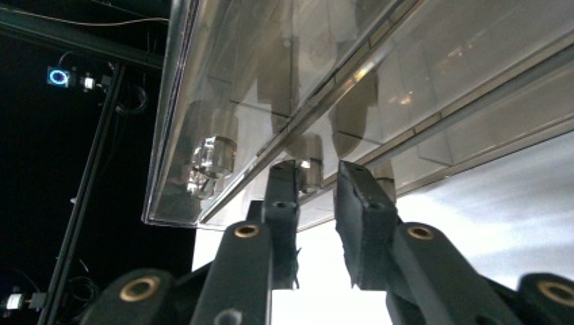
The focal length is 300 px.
Q1. From the camera, how far is the point at (35, 20)?
A1. 109.6 cm

Q2. What's the camera depth reading for the point at (520, 226)?
A2. 8.9 cm

Q3. depth check: the point at (146, 156) vs the point at (530, 45), which is farther
A3. The point at (146, 156)

